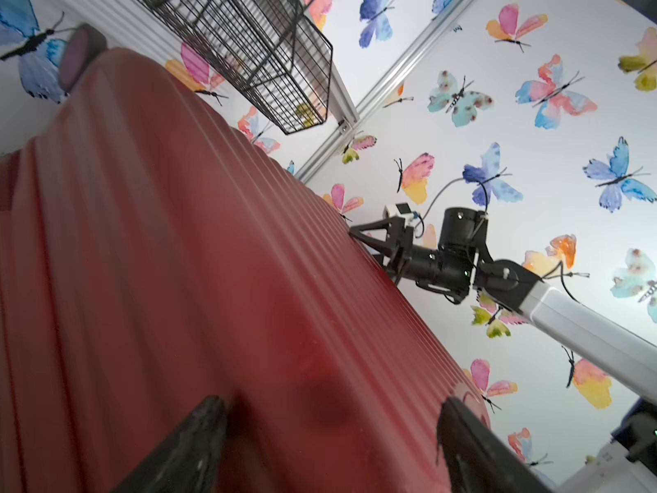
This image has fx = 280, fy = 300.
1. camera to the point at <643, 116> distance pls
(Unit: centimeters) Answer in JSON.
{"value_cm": 60.5}
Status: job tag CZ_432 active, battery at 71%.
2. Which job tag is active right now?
CZ_432
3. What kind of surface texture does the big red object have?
It has a ribbed surface with long parallel ridges.
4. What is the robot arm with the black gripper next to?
The large red ribbed object
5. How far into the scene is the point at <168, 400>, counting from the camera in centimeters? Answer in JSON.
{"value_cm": 10.4}
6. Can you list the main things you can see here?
I can see a large red ribbed case, a black wire basket, a robot arm with a black gripper, and a white wall with colourful butterflies.
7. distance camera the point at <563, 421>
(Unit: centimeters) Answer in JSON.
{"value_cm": 60.8}
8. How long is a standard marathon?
A standard marathon is about 42.2 kilometres long.
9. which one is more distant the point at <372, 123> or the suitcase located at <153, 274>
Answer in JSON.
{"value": "point at <372, 123>"}
